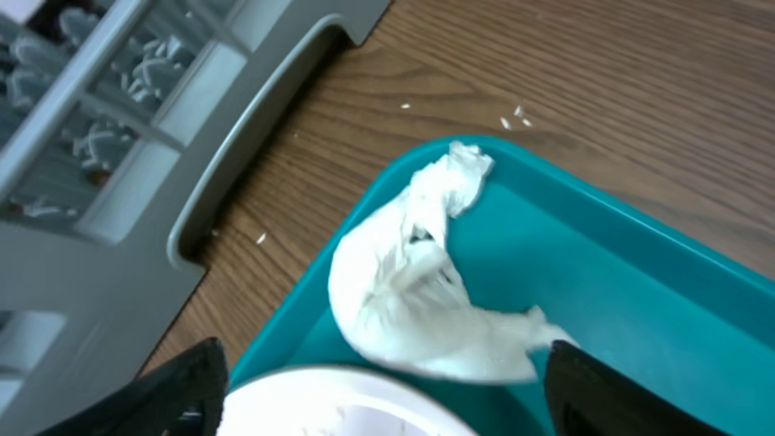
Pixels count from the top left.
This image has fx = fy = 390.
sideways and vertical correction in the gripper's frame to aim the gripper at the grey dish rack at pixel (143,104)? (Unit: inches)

3.8 in left; 1.9 in up.

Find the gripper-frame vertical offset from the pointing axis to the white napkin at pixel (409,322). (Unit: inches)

1.2 in down.

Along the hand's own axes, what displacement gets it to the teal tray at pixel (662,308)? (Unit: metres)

0.109 m right; 0.024 m down; 0.052 m forward.

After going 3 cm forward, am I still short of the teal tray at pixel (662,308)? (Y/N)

Y.

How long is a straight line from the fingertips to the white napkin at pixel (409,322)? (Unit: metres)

0.059 m.

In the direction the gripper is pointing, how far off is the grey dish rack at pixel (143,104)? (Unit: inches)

3.4 in.

